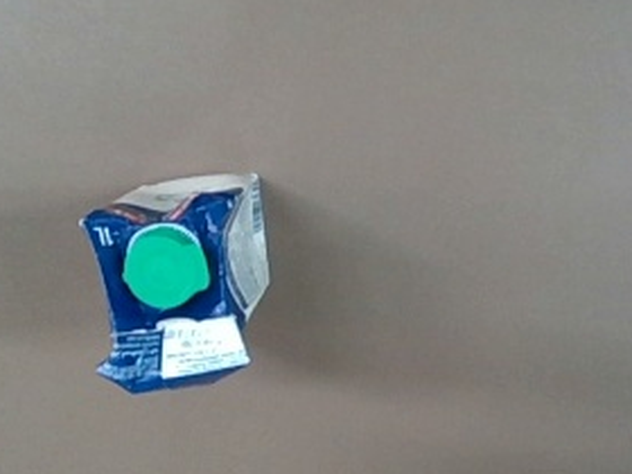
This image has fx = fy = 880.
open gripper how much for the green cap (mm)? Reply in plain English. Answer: roughly 33 mm
